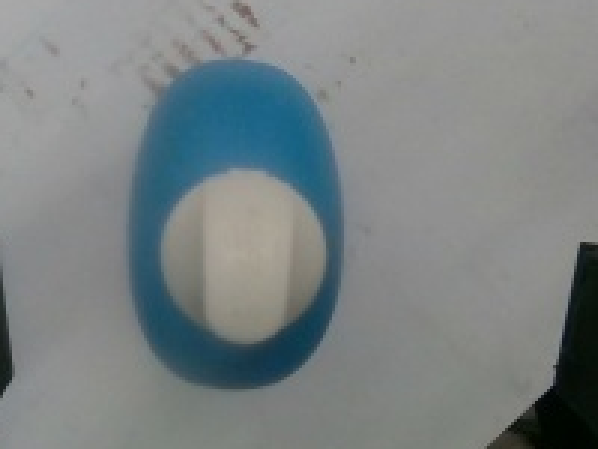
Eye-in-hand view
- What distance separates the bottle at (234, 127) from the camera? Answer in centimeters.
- About 14.7cm from the camera.
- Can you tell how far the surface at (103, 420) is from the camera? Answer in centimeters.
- About 30.4cm from the camera.
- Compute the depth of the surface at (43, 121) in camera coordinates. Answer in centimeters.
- Its depth is about 29.8cm.
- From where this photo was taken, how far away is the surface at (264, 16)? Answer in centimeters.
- Maybe 31.6cm.
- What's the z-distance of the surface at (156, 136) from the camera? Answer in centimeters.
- Maybe 15.4cm.
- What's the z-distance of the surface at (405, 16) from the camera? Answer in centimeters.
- That's 32.7cm.
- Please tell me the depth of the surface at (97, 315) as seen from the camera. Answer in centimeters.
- Around 30.3cm.
